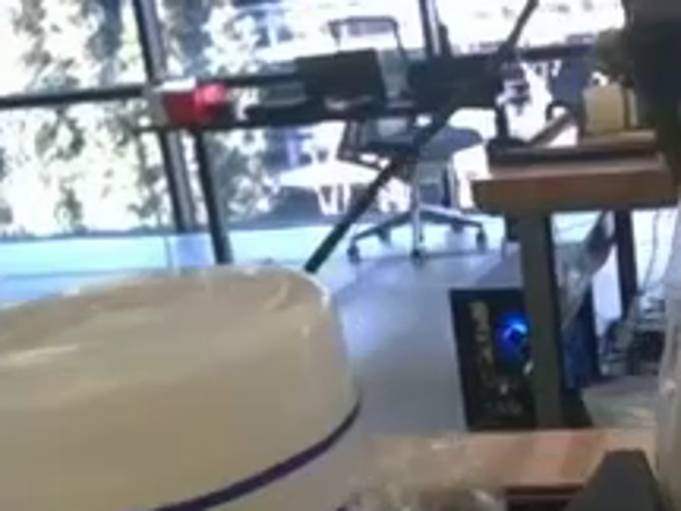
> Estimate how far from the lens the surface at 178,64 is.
4.83 m
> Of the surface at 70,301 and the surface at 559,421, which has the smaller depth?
The surface at 70,301
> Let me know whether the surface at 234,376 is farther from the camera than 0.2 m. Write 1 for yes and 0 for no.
1
